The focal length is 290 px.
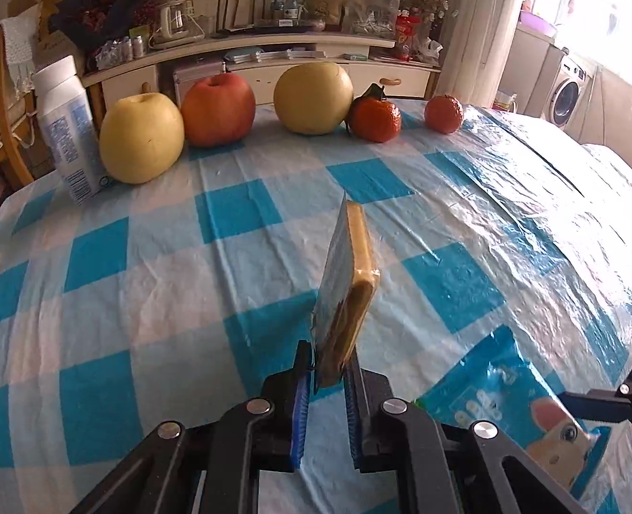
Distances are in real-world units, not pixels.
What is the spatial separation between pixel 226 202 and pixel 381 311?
5.30 inches

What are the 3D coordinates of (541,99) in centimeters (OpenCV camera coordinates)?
(165.6, -123.3, 146.7)

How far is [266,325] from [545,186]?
0.368 meters

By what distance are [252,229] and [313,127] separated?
0.456 ft

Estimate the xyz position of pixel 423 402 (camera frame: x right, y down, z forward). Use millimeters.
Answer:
(47, 64, 111)

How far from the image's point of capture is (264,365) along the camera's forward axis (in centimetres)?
13.1

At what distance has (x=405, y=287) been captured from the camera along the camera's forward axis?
0.166 m

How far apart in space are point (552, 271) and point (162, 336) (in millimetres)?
284

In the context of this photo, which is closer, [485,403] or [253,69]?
[485,403]

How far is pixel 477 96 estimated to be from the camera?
53.90 inches

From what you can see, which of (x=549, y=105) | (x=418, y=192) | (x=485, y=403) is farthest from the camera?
(x=549, y=105)

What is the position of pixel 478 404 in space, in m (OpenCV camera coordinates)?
(0.070, 0.063, 0.101)

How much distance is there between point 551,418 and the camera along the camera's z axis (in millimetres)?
82

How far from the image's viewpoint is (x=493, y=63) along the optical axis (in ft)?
3.912

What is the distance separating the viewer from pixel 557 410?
8.3 centimetres

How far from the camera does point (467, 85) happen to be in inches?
52.34

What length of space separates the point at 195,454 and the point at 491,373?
0.412ft

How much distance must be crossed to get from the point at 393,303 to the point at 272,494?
0.383 feet

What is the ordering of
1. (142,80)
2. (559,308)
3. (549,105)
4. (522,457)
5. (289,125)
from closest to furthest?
(522,457) < (559,308) < (289,125) < (142,80) < (549,105)

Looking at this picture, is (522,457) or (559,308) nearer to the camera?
(522,457)

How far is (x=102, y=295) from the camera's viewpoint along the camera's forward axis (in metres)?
0.147

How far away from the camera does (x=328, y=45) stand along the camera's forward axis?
3.685ft
